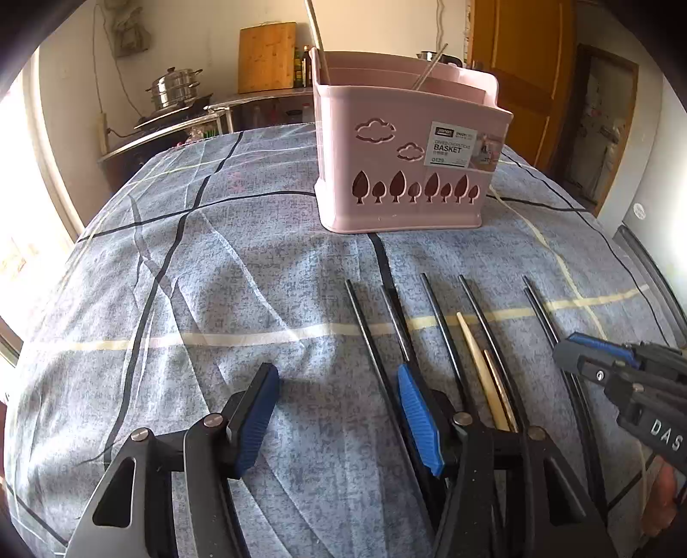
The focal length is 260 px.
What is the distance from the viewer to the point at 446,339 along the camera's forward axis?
0.434 ft

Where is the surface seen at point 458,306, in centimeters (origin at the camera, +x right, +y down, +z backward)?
(7.2, 0.4, -15.0)

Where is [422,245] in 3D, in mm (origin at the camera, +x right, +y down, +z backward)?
(60, -40, -184)

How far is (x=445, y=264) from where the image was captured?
0.172 metres

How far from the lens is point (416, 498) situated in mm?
85

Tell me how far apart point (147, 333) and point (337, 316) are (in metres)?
0.122

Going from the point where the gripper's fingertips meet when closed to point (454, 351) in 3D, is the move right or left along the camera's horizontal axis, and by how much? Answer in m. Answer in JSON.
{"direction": "right", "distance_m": 0.060}

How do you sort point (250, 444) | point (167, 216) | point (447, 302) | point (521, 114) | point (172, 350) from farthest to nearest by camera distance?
1. point (521, 114)
2. point (167, 216)
3. point (447, 302)
4. point (172, 350)
5. point (250, 444)

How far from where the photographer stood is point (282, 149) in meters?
0.321

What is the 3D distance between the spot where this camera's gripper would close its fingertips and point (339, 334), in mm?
18

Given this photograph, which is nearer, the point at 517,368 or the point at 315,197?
the point at 517,368

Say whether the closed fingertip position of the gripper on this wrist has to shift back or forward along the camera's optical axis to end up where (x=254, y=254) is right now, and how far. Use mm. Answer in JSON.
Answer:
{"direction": "forward", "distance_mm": 43}

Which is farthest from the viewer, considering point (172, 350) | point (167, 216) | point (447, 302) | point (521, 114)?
point (521, 114)

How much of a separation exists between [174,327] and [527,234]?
0.299 meters

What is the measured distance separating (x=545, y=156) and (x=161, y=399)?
204.7cm

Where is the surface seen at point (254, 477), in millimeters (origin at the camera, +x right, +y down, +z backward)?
(-37, 75, -90)

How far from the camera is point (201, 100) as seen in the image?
0.859m

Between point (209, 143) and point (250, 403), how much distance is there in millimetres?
486

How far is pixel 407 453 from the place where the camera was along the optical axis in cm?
9.8

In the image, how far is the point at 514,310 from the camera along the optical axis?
0.147 m

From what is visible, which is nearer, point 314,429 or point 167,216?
point 314,429

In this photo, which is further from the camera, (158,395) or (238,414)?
(158,395)

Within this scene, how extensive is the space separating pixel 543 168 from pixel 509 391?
1.939 m

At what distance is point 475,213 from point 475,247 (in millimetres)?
41

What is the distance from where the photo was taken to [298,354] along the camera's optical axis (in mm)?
129

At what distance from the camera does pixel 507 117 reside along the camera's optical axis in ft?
0.426

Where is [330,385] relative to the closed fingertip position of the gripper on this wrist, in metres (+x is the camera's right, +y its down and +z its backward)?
(-0.004, 0.005, 0.012)
